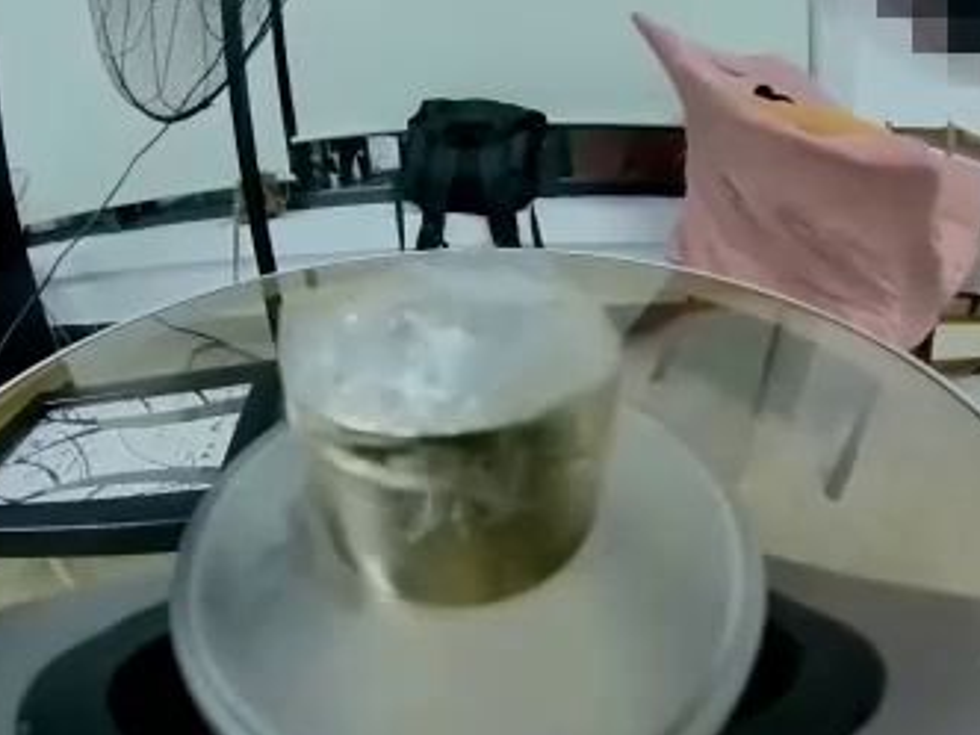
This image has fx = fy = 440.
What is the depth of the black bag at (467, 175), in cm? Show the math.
True size ~ 39.1 cm
Edge pixels: (399, 175), (538, 175)
Size in pixels = 538 - 399 = 139 px
Distance = focal length * true size / size in pixels = 440 * 39.1 / 139 = 123.8 cm
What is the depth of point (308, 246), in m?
1.238
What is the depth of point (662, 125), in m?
1.285
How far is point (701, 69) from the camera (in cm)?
74.3
